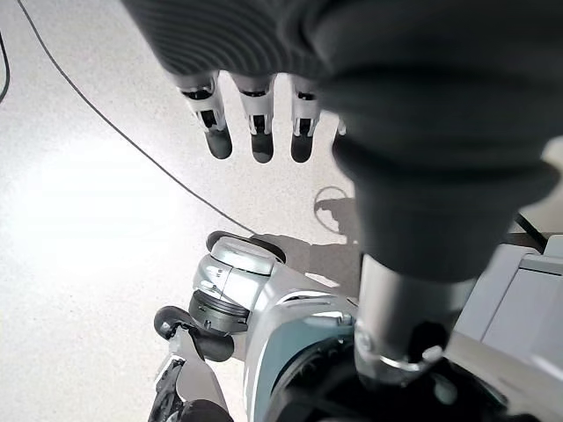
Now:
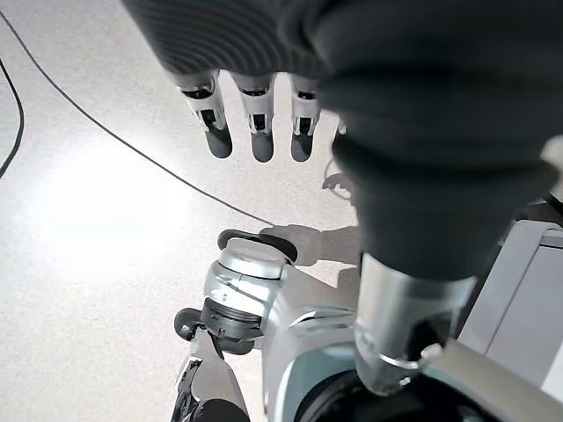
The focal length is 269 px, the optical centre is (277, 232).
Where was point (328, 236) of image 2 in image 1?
[317, 248]
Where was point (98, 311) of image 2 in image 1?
[74, 302]
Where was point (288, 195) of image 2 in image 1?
[282, 202]
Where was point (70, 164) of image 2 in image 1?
[66, 150]
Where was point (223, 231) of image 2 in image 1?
[213, 232]
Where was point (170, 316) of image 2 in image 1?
[149, 313]
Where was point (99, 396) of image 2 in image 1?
[64, 394]
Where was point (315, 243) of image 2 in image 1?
[303, 253]
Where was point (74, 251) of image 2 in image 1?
[57, 238]
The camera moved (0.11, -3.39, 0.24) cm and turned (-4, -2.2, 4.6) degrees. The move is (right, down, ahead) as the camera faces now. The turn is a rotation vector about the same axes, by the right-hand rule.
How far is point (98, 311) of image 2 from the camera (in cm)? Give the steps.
Same point in image 1: (74, 302)
Lens distortion: small
Without the rotation = (74, 302) rotated by (4, 2.2, -4.6) degrees = (98, 296)
Parallax in y = 296 − 311 = -15 px
Pixels from centre = 296 − 232 = 64 px
Depth = (focal length × move down − pixels from centre × move ahead) ÷ parallax = (269 × (-3.39) − 64 × 0.24) ÷ (-15) = (-911.91 − 15.36) ÷ (-15) = -927.27 ÷ (-15) = 61.8 cm
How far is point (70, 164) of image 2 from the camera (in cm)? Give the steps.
Same point in image 1: (66, 150)
Lens distortion: small
Without the rotation = (66, 150) rotated by (4, 2.2, -4.6) degrees = (71, 149)
Parallax in y = 149 − 164 = -15 px
Pixels from centre = 149 − 232 = -83 px
Depth = (focal length × move down − pixels from centre × move ahead) ÷ parallax = (269 × (-3.39) − (-83) × 0.24) ÷ (-15) = (-911.91 − (-19.92)) ÷ (-15) = -891.99 ÷ (-15) = 59.5 cm
